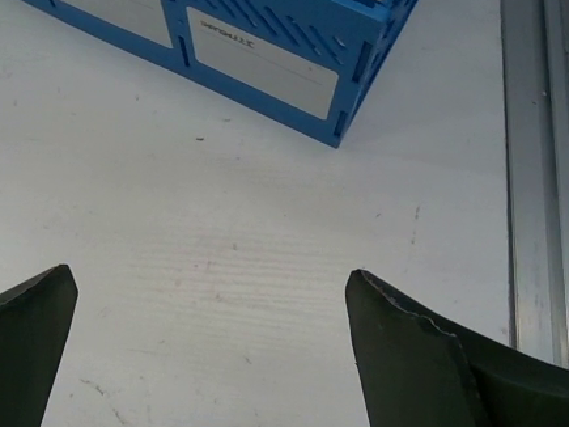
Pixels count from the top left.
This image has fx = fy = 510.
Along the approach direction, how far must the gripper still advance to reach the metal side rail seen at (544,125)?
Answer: approx. 7.0 in
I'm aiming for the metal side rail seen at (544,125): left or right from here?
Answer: right
